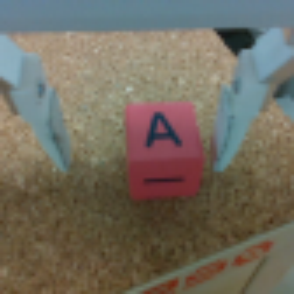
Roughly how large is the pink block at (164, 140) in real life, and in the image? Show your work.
Real span: about 4.3 cm
Edge pixels: (164, 103), (164, 194)
Apparent span = 194 - 103 = 91 px
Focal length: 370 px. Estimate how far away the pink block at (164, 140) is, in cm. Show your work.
Distance from the camera = focal length * real span / apparent span = 370 * 4.3 / 91 = 17.5 cm
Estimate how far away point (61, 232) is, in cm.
17.2
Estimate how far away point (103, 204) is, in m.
0.181
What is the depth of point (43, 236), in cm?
17.1
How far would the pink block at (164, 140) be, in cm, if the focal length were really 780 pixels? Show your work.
Distance from the camera = focal length * real span / apparent span = 780 * 4.3 / 91 = 36.9 cm
